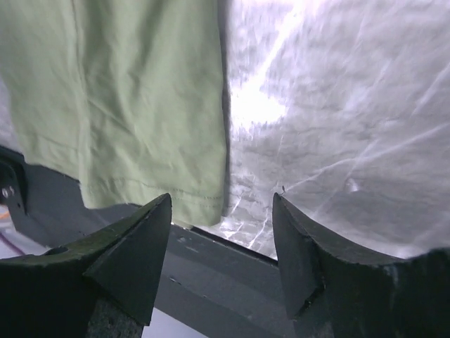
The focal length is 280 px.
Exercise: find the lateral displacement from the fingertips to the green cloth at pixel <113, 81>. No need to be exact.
9 cm to the left.
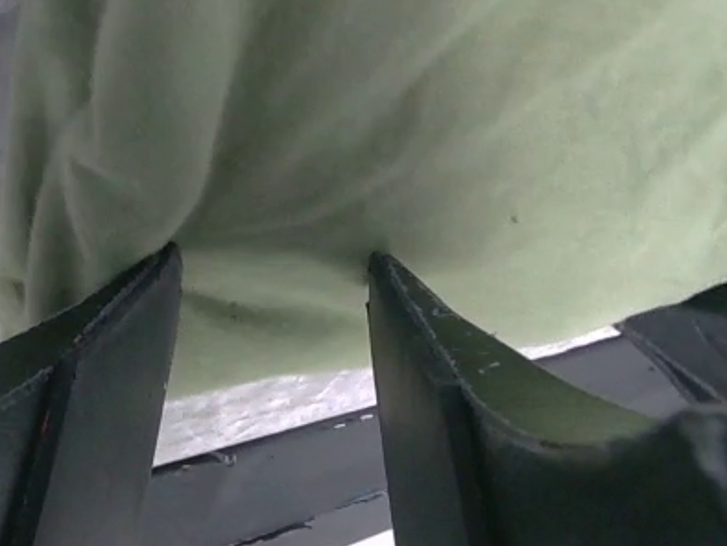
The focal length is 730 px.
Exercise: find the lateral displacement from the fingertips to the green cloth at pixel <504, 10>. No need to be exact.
4 cm to the right.
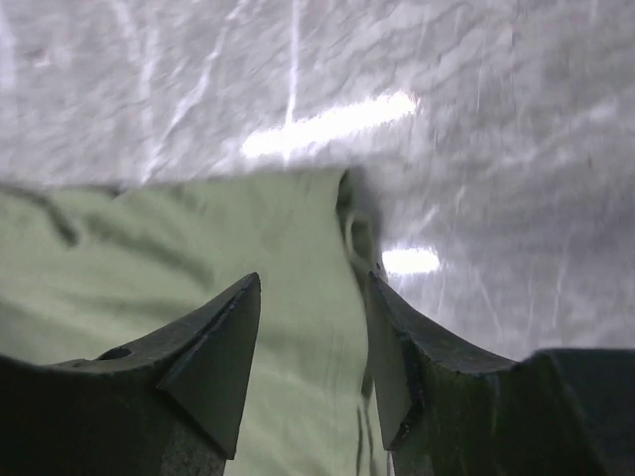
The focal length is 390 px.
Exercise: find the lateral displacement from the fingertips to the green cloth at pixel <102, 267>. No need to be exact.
17 cm to the left.
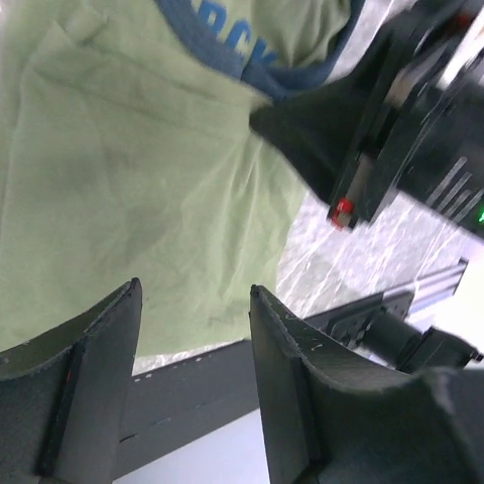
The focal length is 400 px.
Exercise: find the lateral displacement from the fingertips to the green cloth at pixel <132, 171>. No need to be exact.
4 cm to the left.
